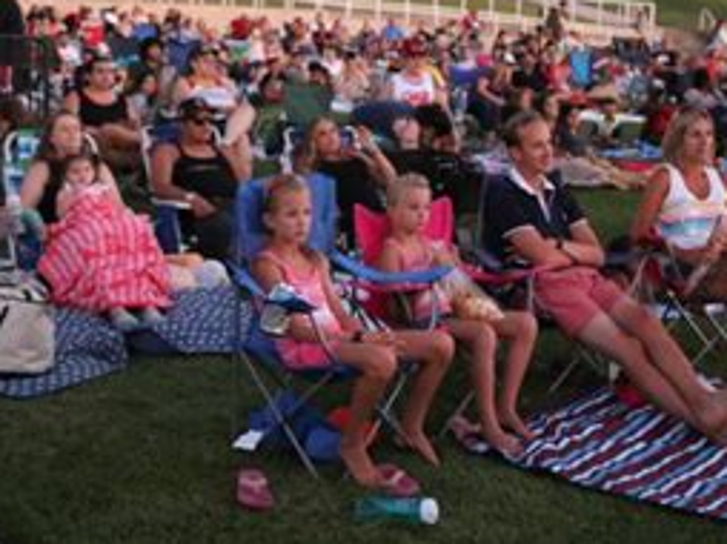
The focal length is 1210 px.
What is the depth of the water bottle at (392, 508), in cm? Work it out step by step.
Opposite edges: (355, 503), (440, 512)
Actual span ≈ 27.6 cm
Span in the image = √((440 − 355)² + (512 − 503)²) = 85 px
Distance = focal length × actual span / span in the image = 1210 × 27.6 / 85 = 392.9 cm
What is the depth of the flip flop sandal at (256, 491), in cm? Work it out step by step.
Opposite edges: (255, 468), (255, 510)
Actual span ≈ 13.6 cm
Span in the image = 510 − 468 = 42 px
Distance = focal length × actual span / span in the image = 1210 × 13.6 / 42 = 391.8 cm
